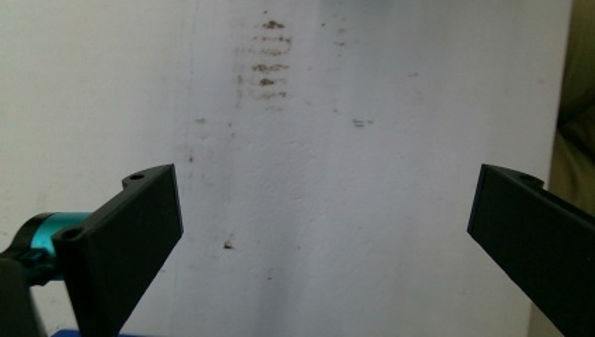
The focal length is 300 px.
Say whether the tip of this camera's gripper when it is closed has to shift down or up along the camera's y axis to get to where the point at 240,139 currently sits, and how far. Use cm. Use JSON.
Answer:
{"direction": "up", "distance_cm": 2.9}

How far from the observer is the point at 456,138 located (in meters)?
0.24

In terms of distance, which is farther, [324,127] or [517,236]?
[324,127]

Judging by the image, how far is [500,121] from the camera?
24.3 cm

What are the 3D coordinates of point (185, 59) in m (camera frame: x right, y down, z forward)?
(-0.087, -0.085, 0.238)

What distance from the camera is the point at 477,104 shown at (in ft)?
0.80

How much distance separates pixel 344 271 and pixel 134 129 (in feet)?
0.66

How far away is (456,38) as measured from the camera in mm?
241

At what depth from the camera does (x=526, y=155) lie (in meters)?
0.24

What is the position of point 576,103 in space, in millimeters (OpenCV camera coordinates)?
(346, -79, 373)

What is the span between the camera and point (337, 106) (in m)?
0.24

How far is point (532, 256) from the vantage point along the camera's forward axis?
2.98 inches

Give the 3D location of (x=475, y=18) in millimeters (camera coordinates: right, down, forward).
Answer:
(143, -119, 241)

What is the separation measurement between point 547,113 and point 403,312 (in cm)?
19.9

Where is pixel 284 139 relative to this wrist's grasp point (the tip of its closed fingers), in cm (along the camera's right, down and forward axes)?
(-2.0, -2.9, 12.8)

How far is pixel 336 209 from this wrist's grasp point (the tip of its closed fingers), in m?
0.13

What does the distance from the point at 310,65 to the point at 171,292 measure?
0.697ft

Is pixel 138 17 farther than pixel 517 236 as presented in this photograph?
Yes

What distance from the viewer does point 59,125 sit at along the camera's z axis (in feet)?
0.78

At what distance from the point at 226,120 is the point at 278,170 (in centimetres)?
5.7

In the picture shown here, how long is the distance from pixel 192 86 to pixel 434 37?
0.20m

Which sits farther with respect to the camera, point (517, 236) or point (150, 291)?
point (150, 291)

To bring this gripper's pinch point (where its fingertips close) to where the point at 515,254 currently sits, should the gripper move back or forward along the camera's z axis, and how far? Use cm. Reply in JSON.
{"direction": "back", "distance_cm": 3.1}

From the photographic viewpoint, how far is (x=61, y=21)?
9.33 inches

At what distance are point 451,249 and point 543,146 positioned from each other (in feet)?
0.37
